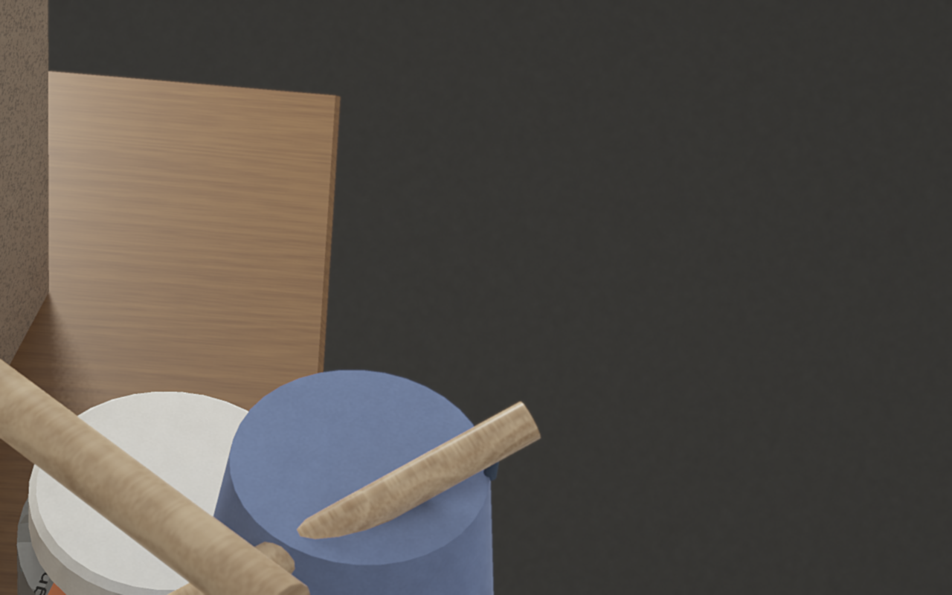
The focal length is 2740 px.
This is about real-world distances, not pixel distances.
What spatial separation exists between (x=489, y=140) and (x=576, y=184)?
83 mm

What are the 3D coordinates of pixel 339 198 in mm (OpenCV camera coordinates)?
(-107, -78, 2142)

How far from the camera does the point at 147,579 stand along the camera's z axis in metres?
0.702

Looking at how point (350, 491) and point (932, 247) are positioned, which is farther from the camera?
point (932, 247)

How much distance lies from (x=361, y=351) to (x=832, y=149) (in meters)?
0.466

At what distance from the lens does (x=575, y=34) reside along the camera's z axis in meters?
2.319

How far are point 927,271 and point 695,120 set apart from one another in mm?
237

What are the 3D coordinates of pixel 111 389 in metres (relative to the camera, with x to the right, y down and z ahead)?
(-0.123, 0.031, 0.921)

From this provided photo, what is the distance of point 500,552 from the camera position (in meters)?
1.902

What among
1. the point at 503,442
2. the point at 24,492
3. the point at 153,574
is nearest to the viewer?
the point at 503,442

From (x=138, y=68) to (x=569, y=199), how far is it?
0.369 m

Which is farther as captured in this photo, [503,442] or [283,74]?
[283,74]

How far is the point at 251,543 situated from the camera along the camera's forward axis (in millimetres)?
581

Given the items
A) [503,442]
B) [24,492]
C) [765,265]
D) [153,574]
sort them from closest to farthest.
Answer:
[503,442] < [153,574] < [24,492] < [765,265]

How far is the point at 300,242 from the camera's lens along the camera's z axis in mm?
982

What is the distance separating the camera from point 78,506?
71.7 centimetres

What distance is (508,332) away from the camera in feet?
6.747

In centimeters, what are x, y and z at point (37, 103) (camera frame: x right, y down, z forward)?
(-14.0, -6.2, 87.9)

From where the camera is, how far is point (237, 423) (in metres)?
0.743

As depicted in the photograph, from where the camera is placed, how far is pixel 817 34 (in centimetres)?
235.4

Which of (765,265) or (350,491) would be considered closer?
(350,491)

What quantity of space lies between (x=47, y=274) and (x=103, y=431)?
0.711 feet

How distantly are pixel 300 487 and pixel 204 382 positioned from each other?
347 millimetres
